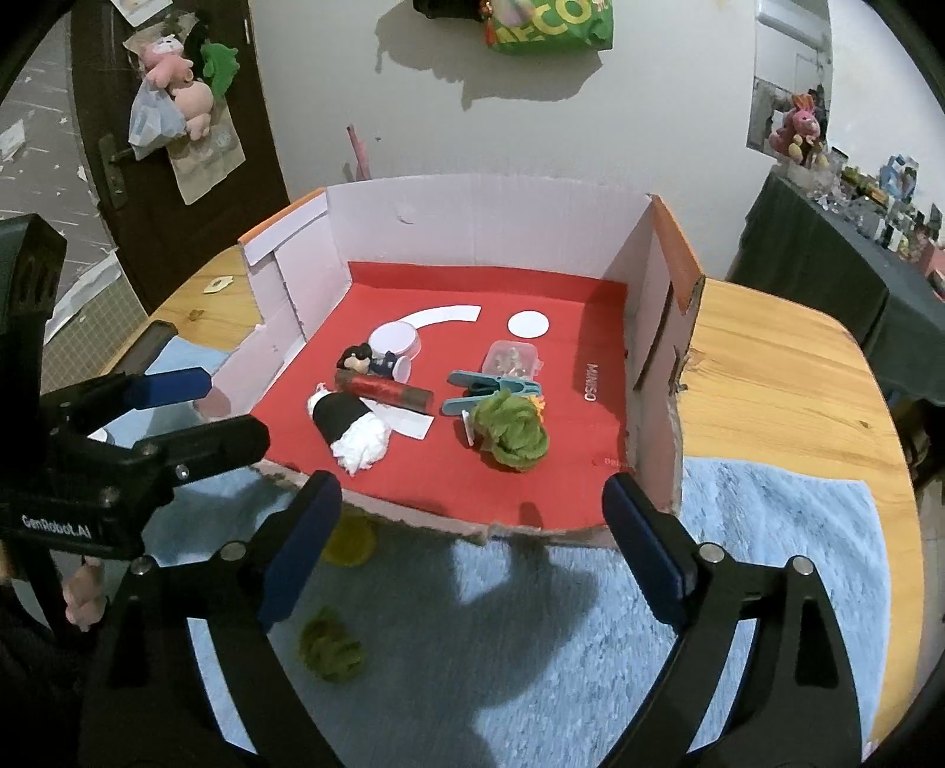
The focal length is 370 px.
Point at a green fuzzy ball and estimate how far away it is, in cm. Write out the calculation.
Location: (507, 419)
Edges: (490, 396), (536, 462)
Apparent size = sqrt((536 - 490)^2 + (462 - 396)^2) = 80 px
True size ≈ 4.1 cm
Distance = focal length * true size / apparent size = 370 * 4.1 / 80 = 19.0 cm
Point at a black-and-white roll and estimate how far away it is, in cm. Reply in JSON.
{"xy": [355, 436], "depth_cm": 19.3}
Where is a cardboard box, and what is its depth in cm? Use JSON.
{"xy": [572, 249], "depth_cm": 26.6}
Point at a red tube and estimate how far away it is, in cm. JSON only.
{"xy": [372, 387], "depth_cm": 23.3}
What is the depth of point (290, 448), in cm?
21.4
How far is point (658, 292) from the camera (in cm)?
20.6
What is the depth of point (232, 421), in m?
0.11
